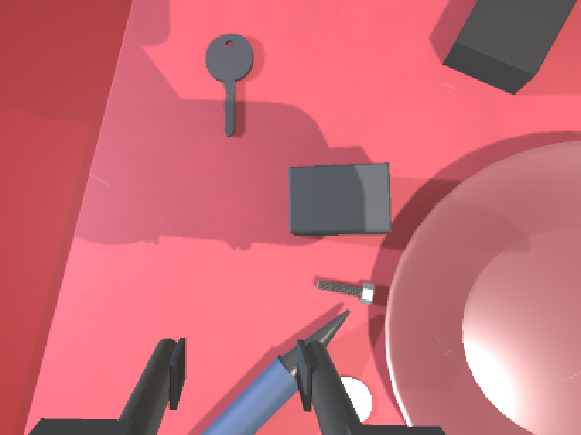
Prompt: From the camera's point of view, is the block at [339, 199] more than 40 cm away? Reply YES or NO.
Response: NO

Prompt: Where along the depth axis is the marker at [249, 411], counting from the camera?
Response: roughly 24.3 cm

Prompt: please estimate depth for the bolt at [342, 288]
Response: roughly 25.6 cm

